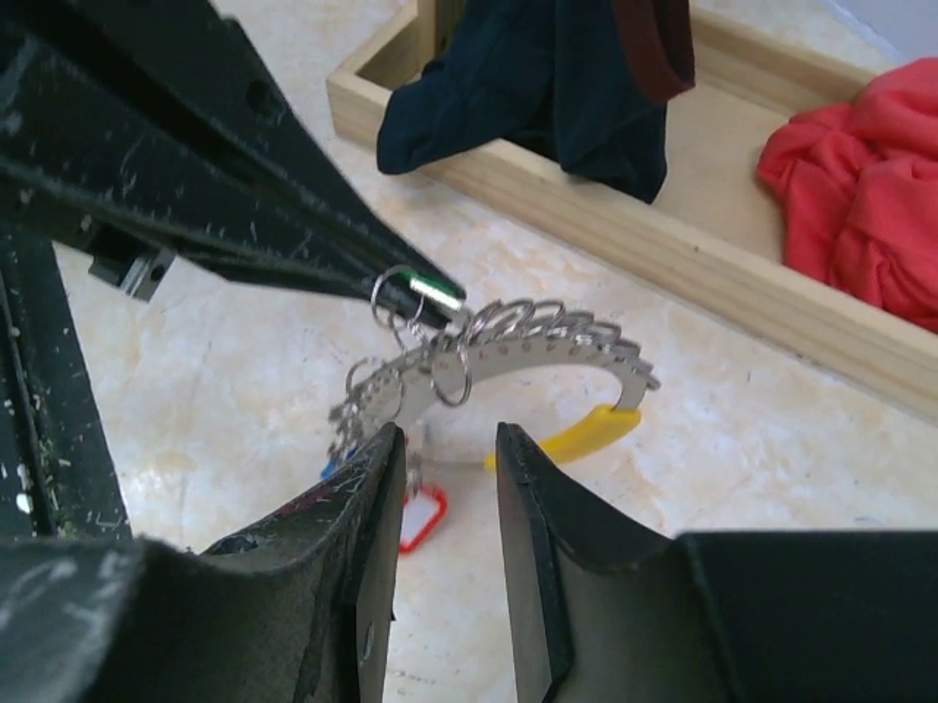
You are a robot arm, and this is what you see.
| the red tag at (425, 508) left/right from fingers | left 1.8cm |
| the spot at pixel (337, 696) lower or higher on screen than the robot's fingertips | lower |
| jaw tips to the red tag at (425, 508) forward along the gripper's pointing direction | 4.7cm |
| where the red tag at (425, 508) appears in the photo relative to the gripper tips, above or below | below |
